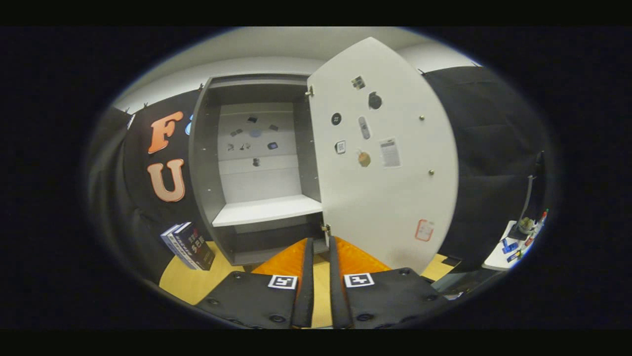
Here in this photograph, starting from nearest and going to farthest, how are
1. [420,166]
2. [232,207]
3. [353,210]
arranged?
[420,166] < [353,210] < [232,207]

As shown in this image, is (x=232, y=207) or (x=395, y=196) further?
(x=232, y=207)

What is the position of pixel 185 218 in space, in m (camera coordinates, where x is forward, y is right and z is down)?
(0.668, -0.767, 0.221)

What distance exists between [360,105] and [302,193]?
0.524 metres

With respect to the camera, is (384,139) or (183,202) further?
(183,202)

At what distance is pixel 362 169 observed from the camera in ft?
1.075

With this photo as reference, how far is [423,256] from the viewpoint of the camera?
212 mm

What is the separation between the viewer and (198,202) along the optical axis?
34.0cm

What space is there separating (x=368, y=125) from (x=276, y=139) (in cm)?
50.6

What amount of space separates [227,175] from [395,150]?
0.635 meters

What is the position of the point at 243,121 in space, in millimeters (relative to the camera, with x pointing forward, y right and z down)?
(617, -340, -321)

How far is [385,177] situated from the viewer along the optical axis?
0.277m

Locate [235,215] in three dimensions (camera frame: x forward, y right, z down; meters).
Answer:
(0.468, -0.274, 0.115)

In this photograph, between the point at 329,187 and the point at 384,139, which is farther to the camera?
the point at 329,187

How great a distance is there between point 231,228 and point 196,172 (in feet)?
1.267

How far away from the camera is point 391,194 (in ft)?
0.885

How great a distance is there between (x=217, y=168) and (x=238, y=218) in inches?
11.30

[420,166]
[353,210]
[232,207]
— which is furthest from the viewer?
[232,207]

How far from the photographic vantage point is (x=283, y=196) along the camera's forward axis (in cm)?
72.0

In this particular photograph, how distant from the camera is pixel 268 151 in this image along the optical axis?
67.9 cm

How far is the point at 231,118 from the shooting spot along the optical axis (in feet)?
1.944

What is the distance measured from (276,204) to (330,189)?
24.9cm

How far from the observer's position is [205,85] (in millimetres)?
306
